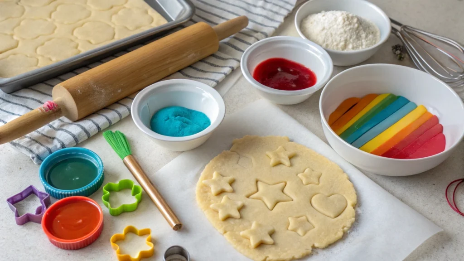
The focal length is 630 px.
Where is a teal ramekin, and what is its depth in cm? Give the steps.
Location: (68, 155)
Opposite edges: (38, 174), (103, 169)
Apparent size = sqrt((103 - 38)**2 + (174 - 169)**2) = 65 px
Physical size ~ 8.0 cm
Depth = focal length * physical size / apparent size = 630 * 8.0 / 65 = 77.5 cm
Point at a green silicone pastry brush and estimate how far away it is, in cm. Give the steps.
Location: (140, 175)
Opposite edges: (108, 130), (179, 229)
Apparent size = sqrt((179 - 108)**2 + (229 - 130)**2) = 122 px
Physical size ~ 15.2 cm
Depth = focal length * physical size / apparent size = 630 * 15.2 / 122 = 78.5 cm
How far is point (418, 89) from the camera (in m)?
0.901
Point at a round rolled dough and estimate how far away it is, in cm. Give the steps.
Location: (275, 198)
Opposite edges: (197, 183), (353, 213)
Apparent size = sqrt((353 - 197)**2 + (213 - 183)**2) = 159 px
Physical size ~ 19.6 cm
Depth = focal length * physical size / apparent size = 630 * 19.6 / 159 = 77.7 cm
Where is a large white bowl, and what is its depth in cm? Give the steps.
Location: (177, 98)
Opposite edges: (131, 109), (225, 109)
Apparent size = 225 - 131 = 94 px
Physical size ~ 12.6 cm
Depth = focal length * physical size / apparent size = 630 * 12.6 / 94 = 84.4 cm
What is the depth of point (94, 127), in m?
0.856
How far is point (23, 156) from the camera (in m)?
0.825
